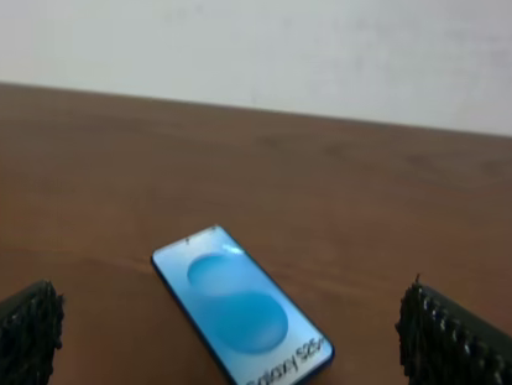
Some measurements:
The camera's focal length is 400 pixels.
Q: Please say distance from gripper finger tip until the phone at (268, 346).
1) 0.077m
2) 0.354m
3) 0.128m
4) 0.213m
A: 4)
